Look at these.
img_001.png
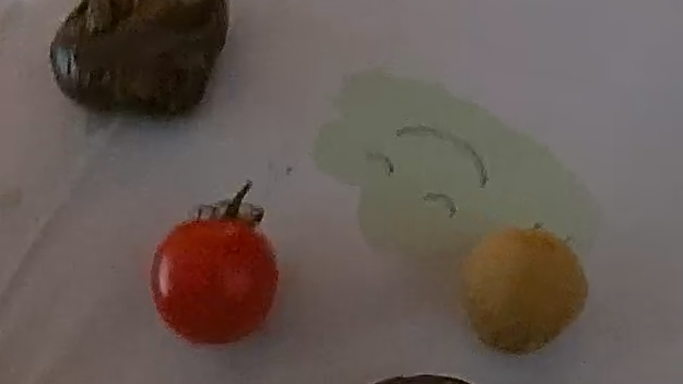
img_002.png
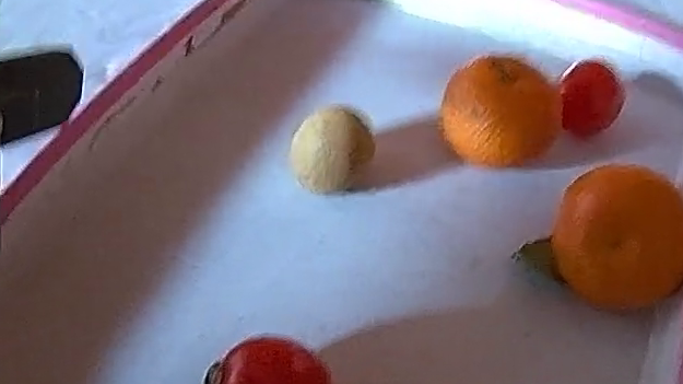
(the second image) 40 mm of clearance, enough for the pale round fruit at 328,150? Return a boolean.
True
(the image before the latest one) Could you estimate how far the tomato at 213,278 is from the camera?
124 mm, roughly.
